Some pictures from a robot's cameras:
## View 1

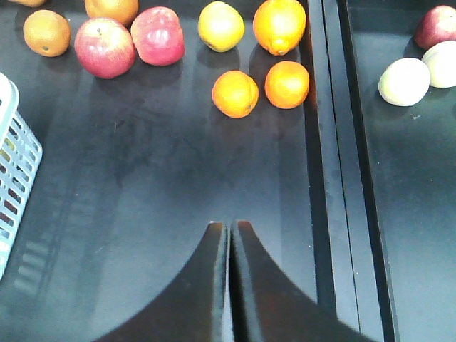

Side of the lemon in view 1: right.
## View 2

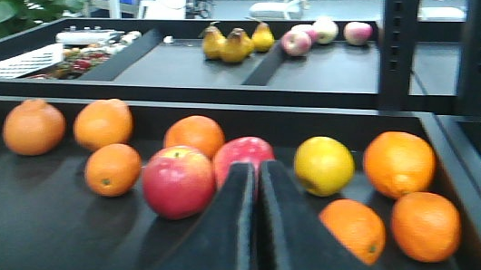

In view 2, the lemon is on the right.
